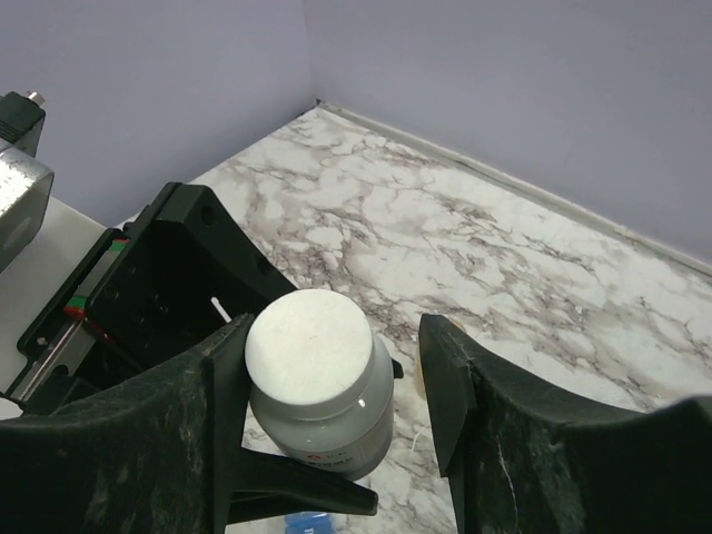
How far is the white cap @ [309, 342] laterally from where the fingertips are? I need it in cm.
Something like 0.8 centimetres to the left.
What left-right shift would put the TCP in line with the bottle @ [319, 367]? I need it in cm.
For the bottle @ [319, 367]: 0.5 centimetres to the left.
